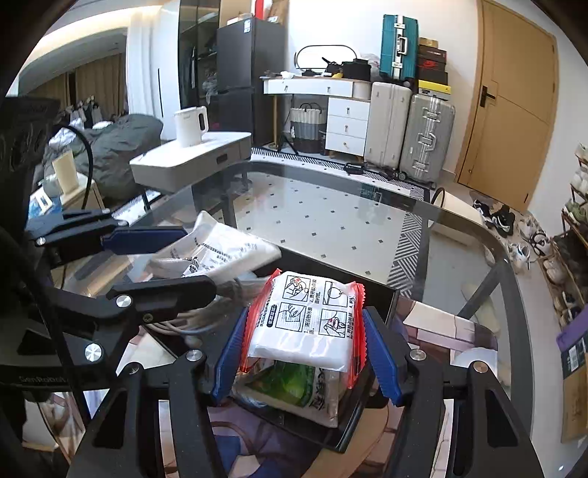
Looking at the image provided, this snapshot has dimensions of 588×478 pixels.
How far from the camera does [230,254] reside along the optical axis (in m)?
0.13

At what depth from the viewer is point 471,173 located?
5.333ft

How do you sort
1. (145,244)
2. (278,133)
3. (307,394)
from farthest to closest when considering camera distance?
(278,133) > (145,244) > (307,394)

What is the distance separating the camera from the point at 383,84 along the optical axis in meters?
1.29

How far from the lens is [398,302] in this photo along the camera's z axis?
228mm

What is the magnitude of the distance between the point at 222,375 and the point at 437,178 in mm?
1896

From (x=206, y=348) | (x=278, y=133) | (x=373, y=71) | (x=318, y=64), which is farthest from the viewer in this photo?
(x=278, y=133)

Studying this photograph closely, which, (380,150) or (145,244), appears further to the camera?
(380,150)

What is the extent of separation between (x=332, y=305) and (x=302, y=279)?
0.82 inches

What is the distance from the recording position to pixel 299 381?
0.11 metres

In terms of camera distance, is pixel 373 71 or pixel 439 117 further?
pixel 373 71

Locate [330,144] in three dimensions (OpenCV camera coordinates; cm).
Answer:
(30.3, -81.9, 182.9)

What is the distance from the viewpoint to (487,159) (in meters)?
1.45

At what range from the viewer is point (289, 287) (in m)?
0.11

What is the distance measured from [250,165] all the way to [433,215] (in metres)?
0.46

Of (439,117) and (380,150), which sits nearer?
(439,117)

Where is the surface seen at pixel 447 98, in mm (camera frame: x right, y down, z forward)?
(1117, -1083, 1159)

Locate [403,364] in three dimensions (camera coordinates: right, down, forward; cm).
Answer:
(3.9, 4.5, 6.5)

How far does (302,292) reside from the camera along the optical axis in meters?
0.11

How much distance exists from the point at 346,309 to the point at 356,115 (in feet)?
6.03

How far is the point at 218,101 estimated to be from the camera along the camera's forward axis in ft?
6.69

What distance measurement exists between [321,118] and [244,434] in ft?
6.76

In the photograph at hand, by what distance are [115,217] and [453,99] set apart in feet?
9.28
